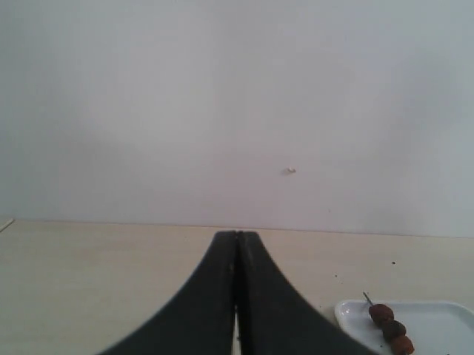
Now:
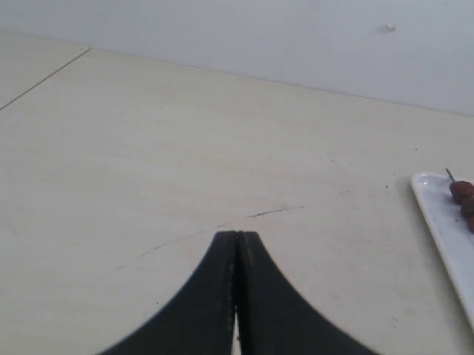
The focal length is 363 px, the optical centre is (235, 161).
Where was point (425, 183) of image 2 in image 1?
[347, 311]
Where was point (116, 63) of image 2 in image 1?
[41, 231]
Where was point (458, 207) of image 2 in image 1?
[380, 331]
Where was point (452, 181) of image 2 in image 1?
[371, 305]
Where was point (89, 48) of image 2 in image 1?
[13, 218]
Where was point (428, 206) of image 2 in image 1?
[353, 336]
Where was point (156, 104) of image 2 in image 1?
[82, 269]
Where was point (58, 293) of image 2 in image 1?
out of view
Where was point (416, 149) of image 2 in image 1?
[336, 276]
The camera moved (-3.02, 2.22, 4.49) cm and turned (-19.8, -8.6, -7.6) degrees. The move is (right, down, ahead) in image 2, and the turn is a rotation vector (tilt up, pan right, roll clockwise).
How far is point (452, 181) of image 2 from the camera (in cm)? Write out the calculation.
Same point in image 1: (371, 305)
Lens distortion: small
Corrected for the turn = (371, 305) rotated by (19.8, 8.6, 7.6) degrees = (411, 197)
Parallax in x = 411 - 452 = -41 px
Pixels from centre = 411 - 235 = 176 px
Depth = (focal length * move right - pixels from centre * move ahead) / parallax = (363 * (-3.02) - 176 * 4.49) / (-41) = (-1096.26 - 790.24) / (-41) = -1886.5 / (-41) = 46.0 cm
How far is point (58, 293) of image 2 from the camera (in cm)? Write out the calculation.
Same point in image 1: out of view, so can't triangulate
Depth ~ 28.2 cm
